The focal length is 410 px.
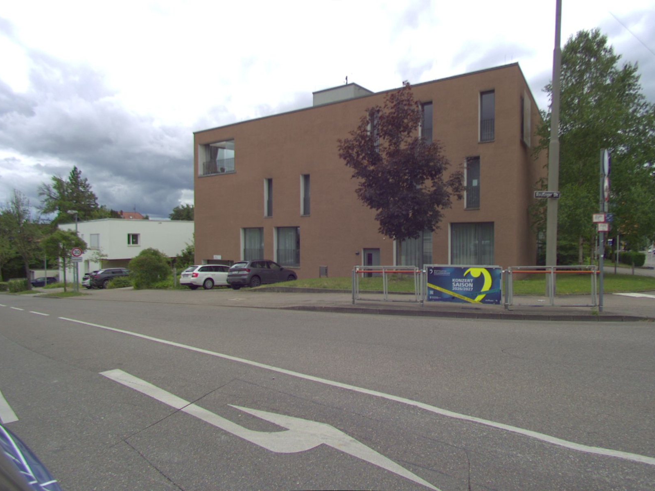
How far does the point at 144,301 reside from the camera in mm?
19688

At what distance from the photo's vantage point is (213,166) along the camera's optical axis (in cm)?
3202

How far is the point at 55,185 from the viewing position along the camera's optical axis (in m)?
74.0

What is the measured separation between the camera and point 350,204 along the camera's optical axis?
78.6ft

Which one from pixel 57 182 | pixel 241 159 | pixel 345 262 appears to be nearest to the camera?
pixel 345 262

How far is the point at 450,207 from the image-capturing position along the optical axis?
17590 millimetres

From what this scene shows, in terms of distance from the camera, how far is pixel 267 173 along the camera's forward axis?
90.6 ft

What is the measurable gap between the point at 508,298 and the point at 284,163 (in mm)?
19570

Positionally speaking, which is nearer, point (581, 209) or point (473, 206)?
point (581, 209)

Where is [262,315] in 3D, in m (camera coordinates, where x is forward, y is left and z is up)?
(11.68, 1.84, -1.93)

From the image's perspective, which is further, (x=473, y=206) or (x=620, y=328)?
(x=473, y=206)

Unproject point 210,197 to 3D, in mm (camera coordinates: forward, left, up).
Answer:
(30724, 8701, 3451)

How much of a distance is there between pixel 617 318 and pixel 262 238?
75.0 feet

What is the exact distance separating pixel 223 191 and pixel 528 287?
22246 mm

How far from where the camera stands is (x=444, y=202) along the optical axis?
16710mm

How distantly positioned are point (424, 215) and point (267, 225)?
1447 centimetres

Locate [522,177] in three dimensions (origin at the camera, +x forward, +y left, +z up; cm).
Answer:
(2027, -982, 334)

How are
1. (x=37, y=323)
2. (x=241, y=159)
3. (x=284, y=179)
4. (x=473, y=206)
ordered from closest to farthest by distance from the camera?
(x=37, y=323) < (x=473, y=206) < (x=284, y=179) < (x=241, y=159)

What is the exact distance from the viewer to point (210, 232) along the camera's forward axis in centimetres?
3082

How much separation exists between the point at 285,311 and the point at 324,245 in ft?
42.4

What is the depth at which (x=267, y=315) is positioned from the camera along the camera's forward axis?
38.2 feet

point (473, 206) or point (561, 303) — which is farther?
point (473, 206)

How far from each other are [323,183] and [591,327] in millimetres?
18552
